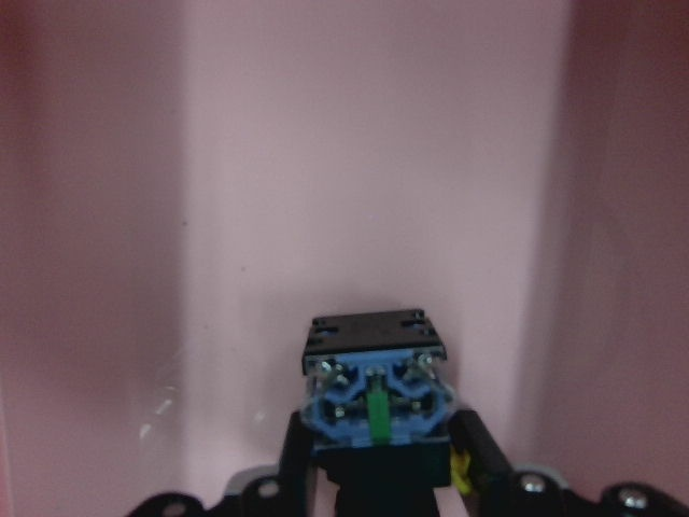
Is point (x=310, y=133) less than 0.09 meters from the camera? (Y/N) N
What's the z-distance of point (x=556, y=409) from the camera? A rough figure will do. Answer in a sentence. Point (x=556, y=409) sits about 0.15 meters away.
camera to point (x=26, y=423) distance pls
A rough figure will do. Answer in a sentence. It's roughly 0.15 meters from the lens.
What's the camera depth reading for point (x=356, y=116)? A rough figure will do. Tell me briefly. Roughly 0.13 meters.
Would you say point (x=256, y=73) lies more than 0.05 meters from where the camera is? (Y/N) Y
